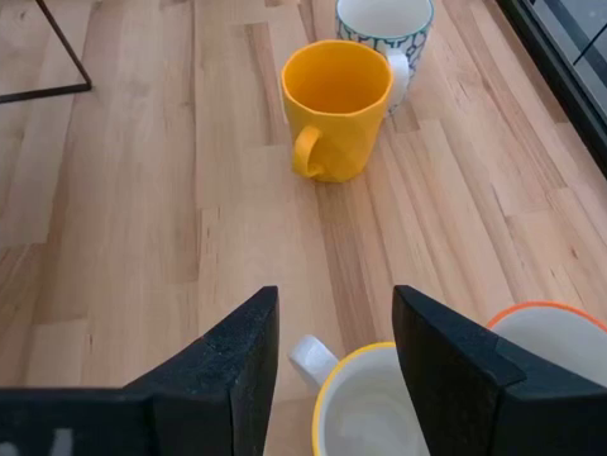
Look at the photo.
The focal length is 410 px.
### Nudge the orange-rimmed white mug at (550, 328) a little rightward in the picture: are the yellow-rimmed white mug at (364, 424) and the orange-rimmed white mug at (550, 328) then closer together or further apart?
Further apart

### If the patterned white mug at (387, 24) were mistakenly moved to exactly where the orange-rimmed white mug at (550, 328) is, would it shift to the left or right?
Right

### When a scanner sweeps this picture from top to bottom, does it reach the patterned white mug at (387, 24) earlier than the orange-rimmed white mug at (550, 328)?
Yes

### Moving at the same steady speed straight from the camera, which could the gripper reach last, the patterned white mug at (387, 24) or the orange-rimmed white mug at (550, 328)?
The patterned white mug

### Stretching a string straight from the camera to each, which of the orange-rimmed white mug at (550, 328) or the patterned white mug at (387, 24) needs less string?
The orange-rimmed white mug

